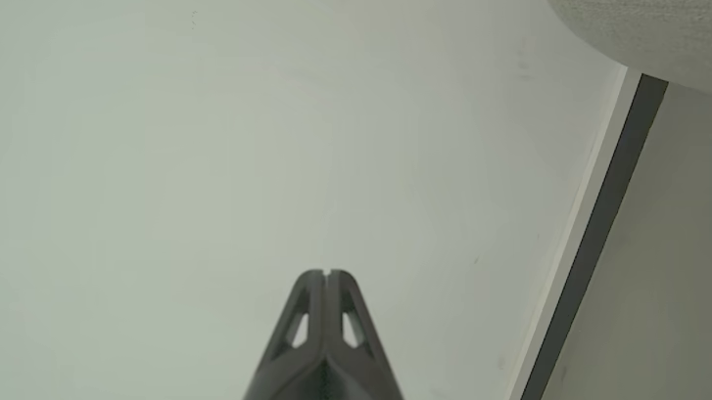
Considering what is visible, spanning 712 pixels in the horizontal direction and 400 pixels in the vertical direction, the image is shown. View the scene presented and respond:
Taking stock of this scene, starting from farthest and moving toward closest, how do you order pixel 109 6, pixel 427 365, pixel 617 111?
pixel 427 365 → pixel 617 111 → pixel 109 6

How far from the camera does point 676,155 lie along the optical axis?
0.63 metres

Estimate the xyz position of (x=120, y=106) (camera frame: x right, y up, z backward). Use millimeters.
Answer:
(-291, 116, -591)

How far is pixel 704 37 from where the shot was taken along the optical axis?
23.4cm

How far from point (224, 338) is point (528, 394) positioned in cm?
54.9

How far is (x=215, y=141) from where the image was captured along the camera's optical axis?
62.0cm

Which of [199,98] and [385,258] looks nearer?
[199,98]

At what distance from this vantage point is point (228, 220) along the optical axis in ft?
2.17

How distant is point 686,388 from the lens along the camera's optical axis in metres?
0.56

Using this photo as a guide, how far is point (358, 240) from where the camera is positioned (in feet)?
2.28

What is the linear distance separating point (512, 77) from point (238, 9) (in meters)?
0.34

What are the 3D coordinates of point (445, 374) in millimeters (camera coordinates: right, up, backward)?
(155, -303, -812)

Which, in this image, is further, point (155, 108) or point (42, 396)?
point (42, 396)

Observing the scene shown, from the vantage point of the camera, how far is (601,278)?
0.74 metres

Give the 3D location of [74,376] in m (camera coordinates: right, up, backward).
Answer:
(-0.466, -0.289, -0.735)

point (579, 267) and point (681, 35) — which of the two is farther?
point (579, 267)

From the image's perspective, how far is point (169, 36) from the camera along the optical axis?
56.8 centimetres

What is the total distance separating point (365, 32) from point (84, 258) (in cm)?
49.4

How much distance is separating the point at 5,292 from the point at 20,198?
6.50 inches

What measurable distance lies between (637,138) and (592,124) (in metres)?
0.07

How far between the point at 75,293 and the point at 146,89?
33.3 cm

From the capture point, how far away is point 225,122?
24.07 inches

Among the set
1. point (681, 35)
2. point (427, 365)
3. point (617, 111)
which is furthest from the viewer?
point (427, 365)
